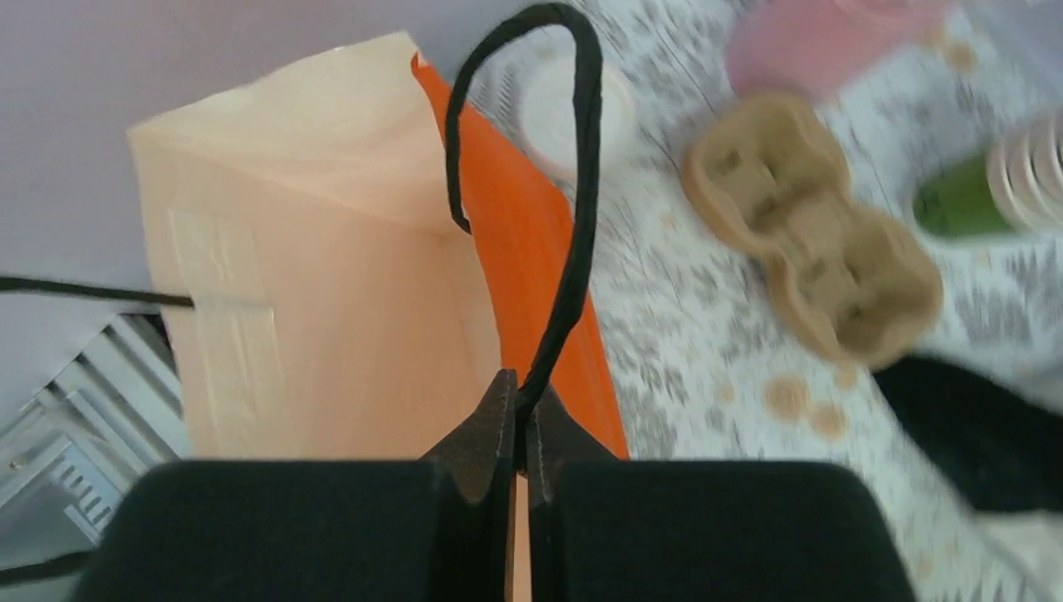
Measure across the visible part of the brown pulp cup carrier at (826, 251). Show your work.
Actual span ~ 21.3 cm
Edge pixels: (722, 119), (905, 350)
Apparent span = sqrt((905 - 722)**2 + (350 - 119)**2) = 295 px
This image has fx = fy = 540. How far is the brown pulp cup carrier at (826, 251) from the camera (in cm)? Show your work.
Distance from the camera = focal length * actual span / apparent span = 540 * 21.3 / 295 = 39.0 cm
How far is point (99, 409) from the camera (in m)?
0.421
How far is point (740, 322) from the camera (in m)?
0.452
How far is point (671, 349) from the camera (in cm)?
44.7
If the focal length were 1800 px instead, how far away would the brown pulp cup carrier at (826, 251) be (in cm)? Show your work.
Distance from the camera = focal length * actual span / apparent span = 1800 * 21.3 / 295 = 130.0 cm
